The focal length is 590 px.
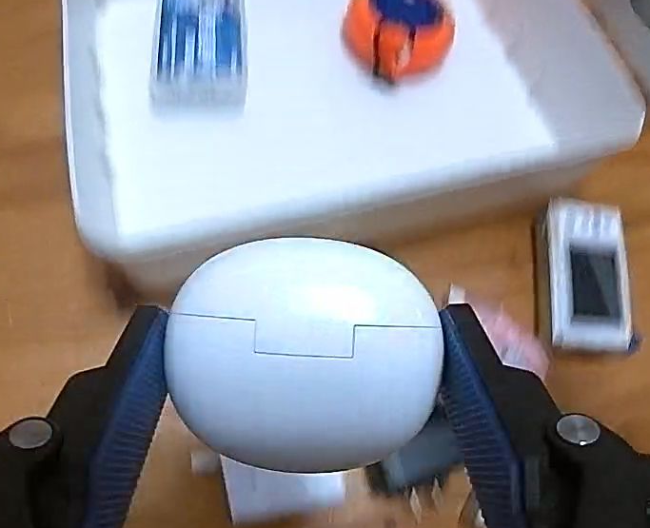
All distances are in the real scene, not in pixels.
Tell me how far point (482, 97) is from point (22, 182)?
1.017 feet

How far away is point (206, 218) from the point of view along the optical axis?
327mm

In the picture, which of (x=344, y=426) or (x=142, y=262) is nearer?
(x=344, y=426)

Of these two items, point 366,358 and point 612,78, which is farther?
point 612,78

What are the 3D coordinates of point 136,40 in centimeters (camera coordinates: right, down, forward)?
(-12.9, -15.0, 36.3)

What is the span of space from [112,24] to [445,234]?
267 millimetres

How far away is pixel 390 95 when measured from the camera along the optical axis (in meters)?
0.376

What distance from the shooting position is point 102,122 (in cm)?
32.8

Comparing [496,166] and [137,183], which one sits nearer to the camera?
[496,166]

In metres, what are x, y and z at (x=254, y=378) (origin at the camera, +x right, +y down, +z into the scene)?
(-0.012, 0.020, 0.098)

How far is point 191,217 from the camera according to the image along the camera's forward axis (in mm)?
326

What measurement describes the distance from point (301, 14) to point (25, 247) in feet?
0.812

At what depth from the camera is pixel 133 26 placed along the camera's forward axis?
367 millimetres

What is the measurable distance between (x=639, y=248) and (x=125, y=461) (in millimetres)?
377

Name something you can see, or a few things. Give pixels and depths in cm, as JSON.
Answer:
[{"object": "white divided bin", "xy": [488, 124], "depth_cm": 38.0}, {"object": "blue packet", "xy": [200, 38], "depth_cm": 33.1}, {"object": "orange tape measure", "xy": [398, 26], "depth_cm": 35.1}, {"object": "white oval earbud case", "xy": [303, 354], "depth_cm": 9.8}]

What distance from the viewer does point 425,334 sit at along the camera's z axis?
104mm

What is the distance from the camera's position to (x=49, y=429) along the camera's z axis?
0.247 feet

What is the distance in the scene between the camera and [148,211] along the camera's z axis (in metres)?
0.323
